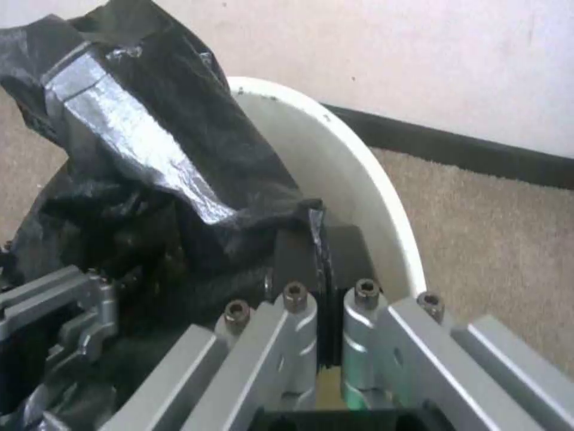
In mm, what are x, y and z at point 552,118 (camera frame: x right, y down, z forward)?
(410, -113, 446)

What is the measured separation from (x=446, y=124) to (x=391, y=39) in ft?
0.540

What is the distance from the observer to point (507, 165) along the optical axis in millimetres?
506

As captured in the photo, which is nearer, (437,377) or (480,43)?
(437,377)

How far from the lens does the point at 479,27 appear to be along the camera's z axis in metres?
0.368

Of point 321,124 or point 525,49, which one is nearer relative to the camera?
point 321,124

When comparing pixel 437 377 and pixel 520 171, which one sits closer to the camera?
pixel 437 377

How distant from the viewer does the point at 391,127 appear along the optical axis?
50.1cm

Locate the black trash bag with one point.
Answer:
(149, 180)

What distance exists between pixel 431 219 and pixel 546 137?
208 millimetres

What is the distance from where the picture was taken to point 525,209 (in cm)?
50.6

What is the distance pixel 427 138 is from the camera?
50.1 centimetres

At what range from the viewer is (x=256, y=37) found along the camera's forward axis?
0.433m

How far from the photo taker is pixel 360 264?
10.6cm

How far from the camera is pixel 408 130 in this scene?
1.634ft

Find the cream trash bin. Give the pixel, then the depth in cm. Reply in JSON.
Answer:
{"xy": [335, 167], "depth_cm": 23.5}

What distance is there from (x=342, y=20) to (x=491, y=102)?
25.5 cm

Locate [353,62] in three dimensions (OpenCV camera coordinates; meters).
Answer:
(0.098, -0.173, 0.437)

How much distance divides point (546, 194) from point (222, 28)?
598 millimetres
